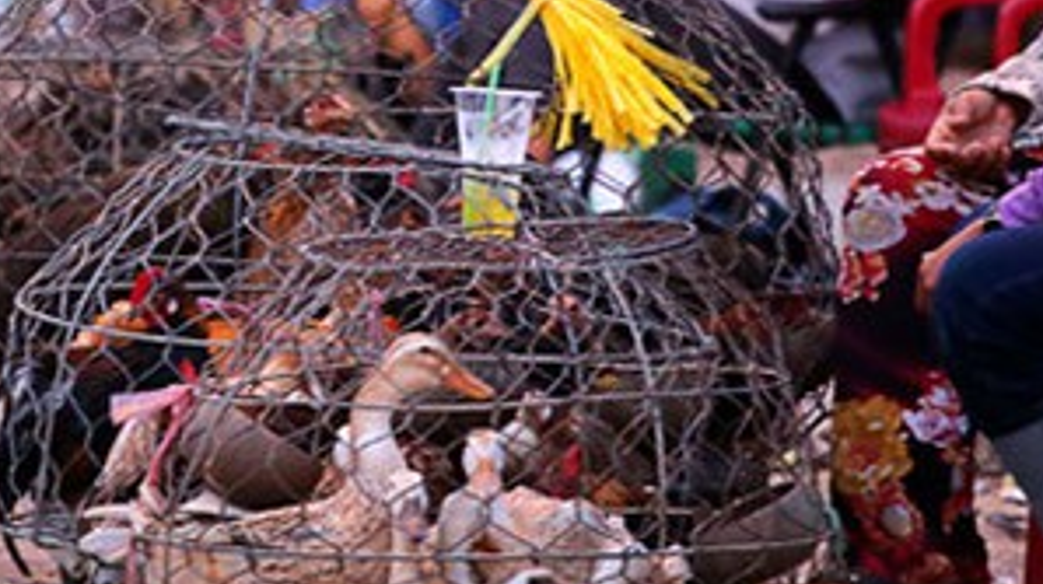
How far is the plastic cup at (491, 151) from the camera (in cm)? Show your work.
Endpoints: (496, 86), (486, 233)
Actual size ≈ 19.5 cm
Apparent size = √((496 - 486)² + (233 - 86)²) = 147 px
Focal length ≈ 8040 px
Distance from the camera = focal length × actual size / apparent size = 8040 × 19.5 / 147 = 1066.5 cm
